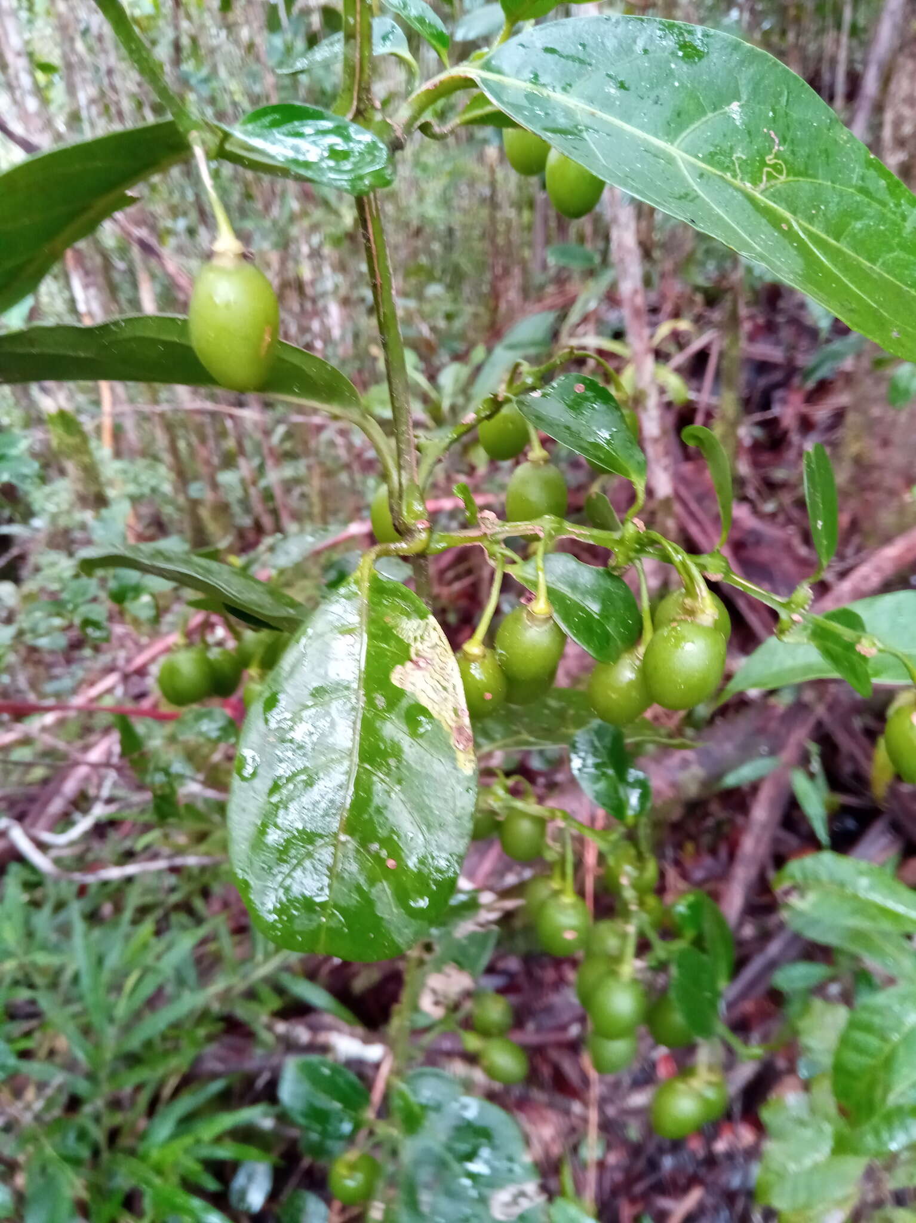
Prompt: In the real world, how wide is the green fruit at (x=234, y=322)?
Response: 1.7 cm

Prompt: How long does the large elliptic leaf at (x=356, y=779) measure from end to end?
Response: 7.2 cm

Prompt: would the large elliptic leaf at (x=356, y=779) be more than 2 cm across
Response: Yes

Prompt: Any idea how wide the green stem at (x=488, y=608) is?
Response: 0.2 cm

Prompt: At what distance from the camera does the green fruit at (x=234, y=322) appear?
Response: 17.2 cm

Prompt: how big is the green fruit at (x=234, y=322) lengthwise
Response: 2.5 cm

